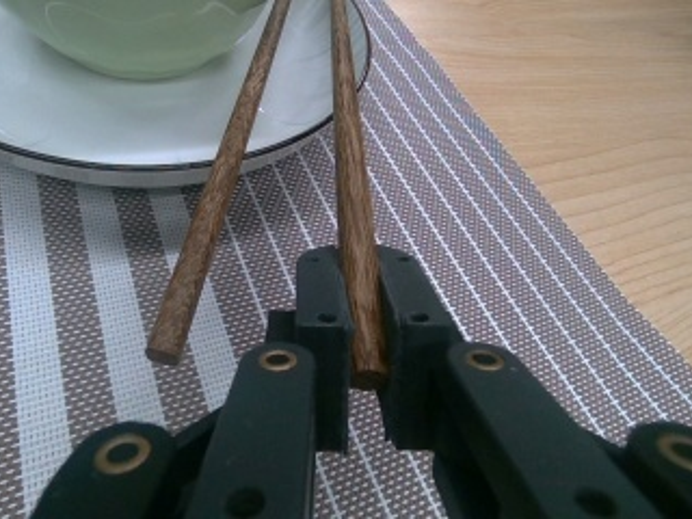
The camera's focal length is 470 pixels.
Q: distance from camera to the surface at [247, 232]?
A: 161 millimeters.
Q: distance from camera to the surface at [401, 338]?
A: 78 millimeters.
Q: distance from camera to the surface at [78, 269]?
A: 136 millimeters.
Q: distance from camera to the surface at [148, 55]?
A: 156 millimeters.
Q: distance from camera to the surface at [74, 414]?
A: 114 millimeters.
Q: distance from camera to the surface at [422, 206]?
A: 192 millimeters.
